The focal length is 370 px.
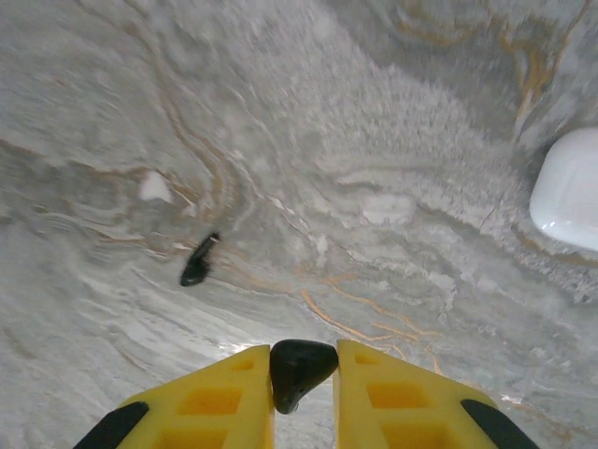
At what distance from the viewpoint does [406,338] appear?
179 mm

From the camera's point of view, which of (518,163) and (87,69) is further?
(87,69)

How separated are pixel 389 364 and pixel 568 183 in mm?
111

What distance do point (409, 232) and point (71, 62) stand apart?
0.736 ft

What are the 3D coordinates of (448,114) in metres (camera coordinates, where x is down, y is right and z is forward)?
(-0.050, 0.067, 0.163)

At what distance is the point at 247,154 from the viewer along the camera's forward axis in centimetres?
19.4

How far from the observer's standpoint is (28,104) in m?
0.236

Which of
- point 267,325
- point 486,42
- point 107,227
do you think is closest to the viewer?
point 486,42

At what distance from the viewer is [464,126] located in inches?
6.37

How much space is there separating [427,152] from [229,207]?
0.106 m

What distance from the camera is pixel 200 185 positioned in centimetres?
20.5

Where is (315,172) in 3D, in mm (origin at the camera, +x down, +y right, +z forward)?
(-26, 8, 184)

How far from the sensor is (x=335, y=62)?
0.575ft

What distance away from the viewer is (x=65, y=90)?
22.6 cm

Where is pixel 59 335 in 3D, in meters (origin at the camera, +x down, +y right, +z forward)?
(0.076, -0.167, 0.250)

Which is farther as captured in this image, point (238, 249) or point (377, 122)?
point (238, 249)

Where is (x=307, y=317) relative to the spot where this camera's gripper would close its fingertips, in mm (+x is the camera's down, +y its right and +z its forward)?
(14, 3, 100)

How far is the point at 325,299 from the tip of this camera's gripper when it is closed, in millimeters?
97

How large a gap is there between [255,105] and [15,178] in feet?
0.601

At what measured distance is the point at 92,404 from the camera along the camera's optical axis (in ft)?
0.815

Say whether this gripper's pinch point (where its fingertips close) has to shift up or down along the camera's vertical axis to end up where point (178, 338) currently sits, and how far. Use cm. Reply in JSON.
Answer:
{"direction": "down", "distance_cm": 3.3}

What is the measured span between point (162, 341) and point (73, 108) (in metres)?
0.156

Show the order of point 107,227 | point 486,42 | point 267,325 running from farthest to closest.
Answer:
point 107,227 → point 267,325 → point 486,42

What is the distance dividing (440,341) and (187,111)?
179mm

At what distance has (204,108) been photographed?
7.83 inches

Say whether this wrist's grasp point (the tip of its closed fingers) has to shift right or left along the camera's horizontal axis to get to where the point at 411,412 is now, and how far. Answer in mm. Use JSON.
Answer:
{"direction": "right", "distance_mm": 17}
